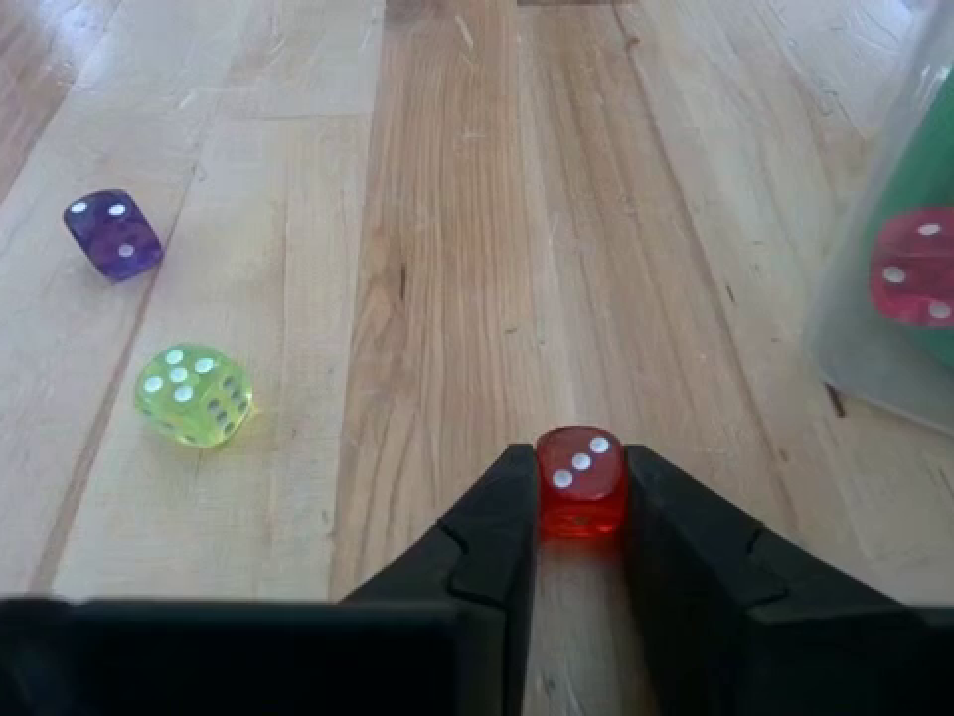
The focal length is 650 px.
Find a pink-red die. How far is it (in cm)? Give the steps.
Position in the image: (923, 265)
Edge pixels: (927, 209), (927, 325)
Size in pixels = 325 - 209 = 116 px
Actual size ≈ 1.7 cm
Depth = focal length * actual size / size in pixels = 650 * 1.7 / 116 = 9.5 cm
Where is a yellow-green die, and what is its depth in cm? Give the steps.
Position in the image: (193, 394)
Edge pixels: (145, 362), (241, 426)
Size in pixels = sqrt((241 - 145)^2 + (426 - 362)^2) = 115 px
Actual size ≈ 2.0 cm
Depth = focal length * actual size / size in pixels = 650 * 2.0 / 115 = 11.3 cm
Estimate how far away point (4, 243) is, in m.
0.149
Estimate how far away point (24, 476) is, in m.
0.115
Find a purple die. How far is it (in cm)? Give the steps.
Position in the image: (116, 231)
Edge pixels: (85, 252), (141, 215)
Size in pixels = sqrt((141 - 85)^2 + (252 - 215)^2) = 67 px
Actual size ≈ 1.4 cm
Depth = focal length * actual size / size in pixels = 650 * 1.4 / 67 = 13.6 cm
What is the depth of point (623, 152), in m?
0.167
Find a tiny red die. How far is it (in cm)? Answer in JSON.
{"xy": [581, 482], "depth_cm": 9.8}
